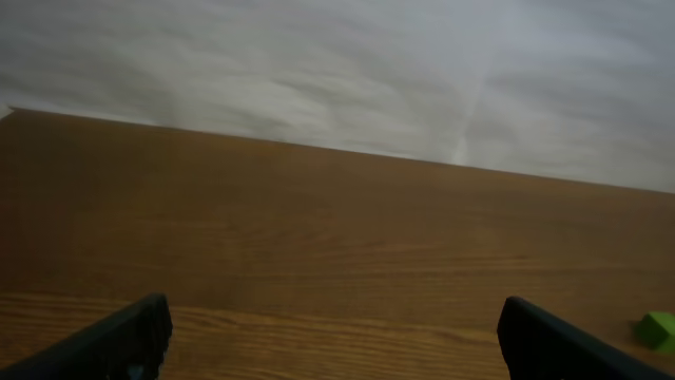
1. Give the depth of the green cube relative to the camera.
330 millimeters
2. How far across, left or right, is the green cube from the jaws?
305 millimeters right
3. Camera frame question: should the TCP go up or down to point at the green cube?
down
